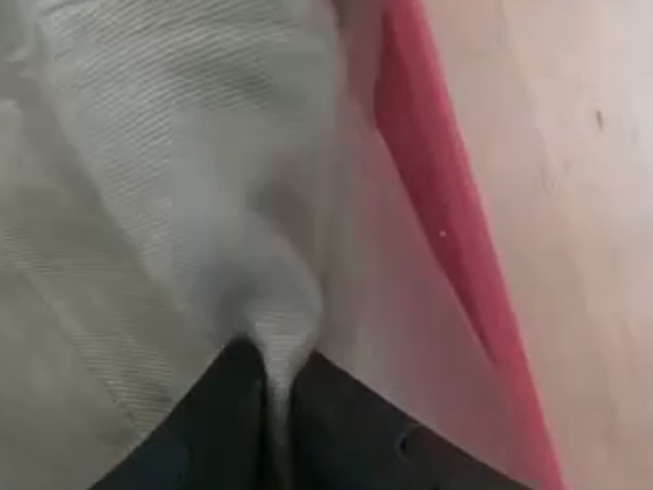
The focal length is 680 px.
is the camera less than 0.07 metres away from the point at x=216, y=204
No.
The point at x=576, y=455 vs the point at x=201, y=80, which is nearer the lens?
I'd say the point at x=201, y=80.
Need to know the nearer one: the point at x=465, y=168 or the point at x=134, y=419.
The point at x=134, y=419 is closer.
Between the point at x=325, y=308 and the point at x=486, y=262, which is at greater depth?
The point at x=486, y=262 is the more distant one.
